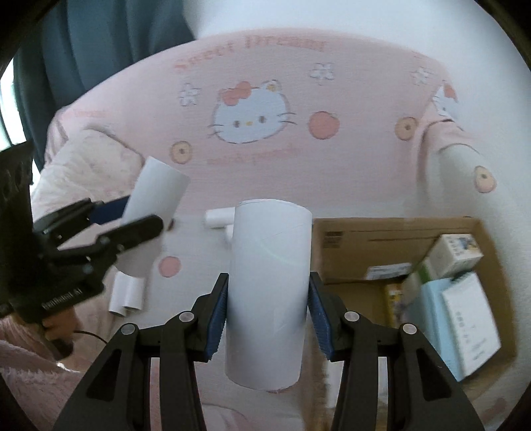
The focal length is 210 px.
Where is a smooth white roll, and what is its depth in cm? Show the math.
Pixel: (271, 238)
Opposite edges: (228, 292), (307, 297)
Span in pixels = √((307 - 228)² + (297 - 292)²) = 79 px
Actual span ≈ 4.1 cm
Distance from the camera = focal length · actual span / span in pixels = 210 · 4.1 / 79 = 10.9 cm
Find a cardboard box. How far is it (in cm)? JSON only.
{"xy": [347, 246], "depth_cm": 23.4}
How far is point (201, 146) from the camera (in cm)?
44.5
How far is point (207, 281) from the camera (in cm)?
36.5
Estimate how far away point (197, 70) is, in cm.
33.4
